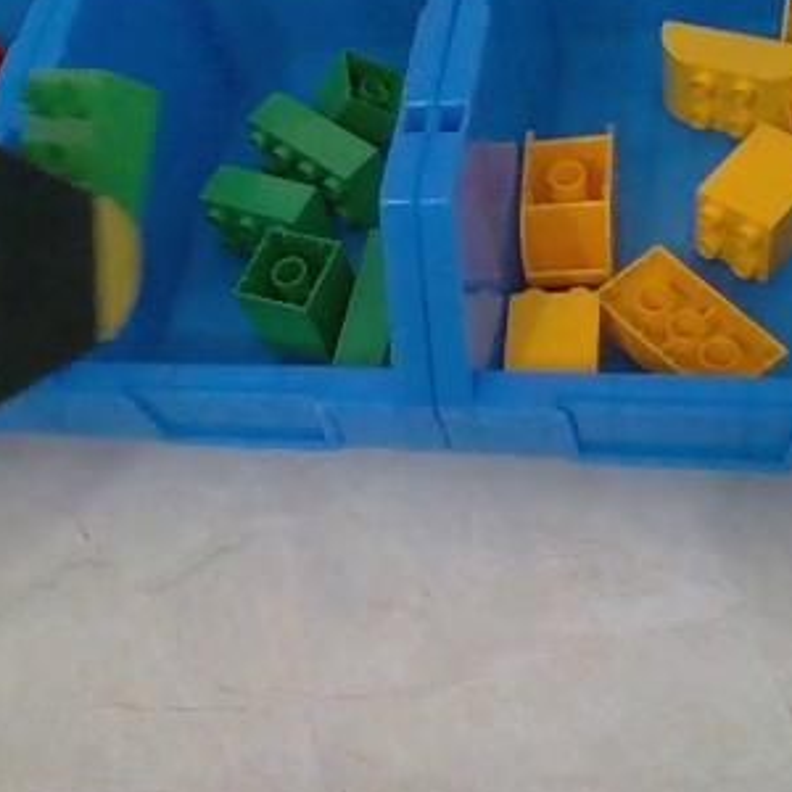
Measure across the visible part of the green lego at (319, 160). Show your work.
Actual span ≈ 2.7 cm
Edges: (305, 182), (342, 127)
Apparent span = √((342 - 305)² + (182 - 127)²) = 66 px
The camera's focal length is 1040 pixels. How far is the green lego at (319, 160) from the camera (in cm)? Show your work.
Distance = focal length × actual span / apparent span = 1040 × 2.7 / 66 = 42.5 cm
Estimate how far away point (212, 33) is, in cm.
46.5
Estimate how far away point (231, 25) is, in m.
0.472
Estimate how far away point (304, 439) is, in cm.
37.3
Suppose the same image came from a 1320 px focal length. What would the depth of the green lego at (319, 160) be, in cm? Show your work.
Distance = focal length × actual span / apparent span = 1320 × 2.7 / 66 = 54.0 cm
